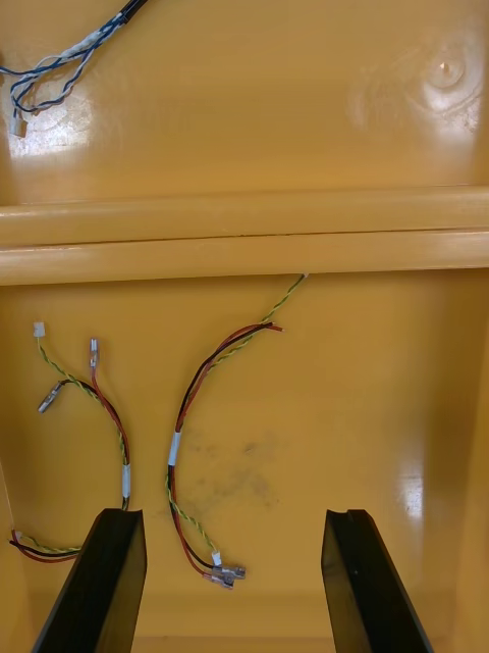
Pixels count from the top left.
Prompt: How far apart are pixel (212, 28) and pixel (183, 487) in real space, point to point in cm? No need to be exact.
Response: 26

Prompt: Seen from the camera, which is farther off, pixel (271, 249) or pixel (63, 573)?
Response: pixel (63, 573)

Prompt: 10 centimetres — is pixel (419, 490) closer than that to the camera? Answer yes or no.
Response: No.

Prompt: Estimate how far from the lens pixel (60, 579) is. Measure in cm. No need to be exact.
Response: 28

